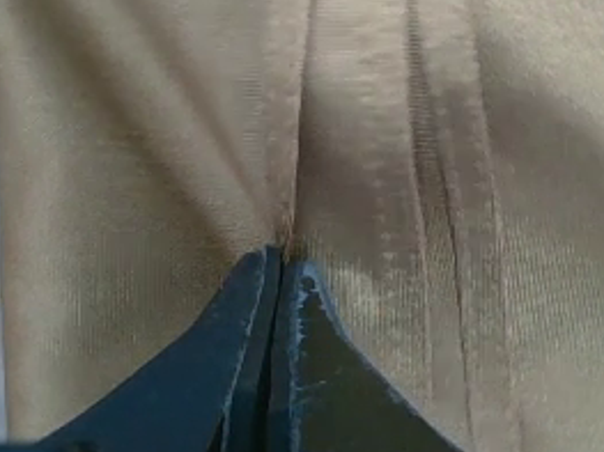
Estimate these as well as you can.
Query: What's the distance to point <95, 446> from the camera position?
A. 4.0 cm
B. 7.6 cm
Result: B
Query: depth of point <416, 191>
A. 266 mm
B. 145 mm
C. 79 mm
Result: B
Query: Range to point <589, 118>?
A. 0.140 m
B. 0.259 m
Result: A
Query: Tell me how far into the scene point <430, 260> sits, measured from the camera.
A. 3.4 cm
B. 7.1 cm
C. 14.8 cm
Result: C
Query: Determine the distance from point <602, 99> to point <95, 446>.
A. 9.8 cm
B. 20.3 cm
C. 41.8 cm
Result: A
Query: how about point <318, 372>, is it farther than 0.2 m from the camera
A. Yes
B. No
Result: B
